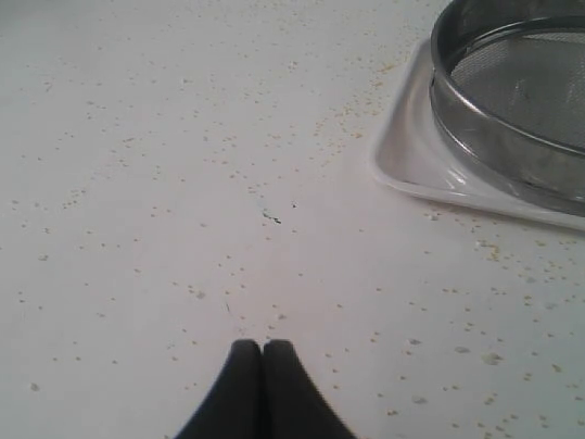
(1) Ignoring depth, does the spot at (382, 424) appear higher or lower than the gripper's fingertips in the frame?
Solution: Lower
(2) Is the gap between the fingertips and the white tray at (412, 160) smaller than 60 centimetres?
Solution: Yes
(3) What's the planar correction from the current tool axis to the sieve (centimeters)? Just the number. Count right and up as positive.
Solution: (17.8, 3.9)
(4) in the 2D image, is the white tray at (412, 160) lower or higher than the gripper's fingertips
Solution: Higher
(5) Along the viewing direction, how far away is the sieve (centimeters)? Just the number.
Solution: 36.9
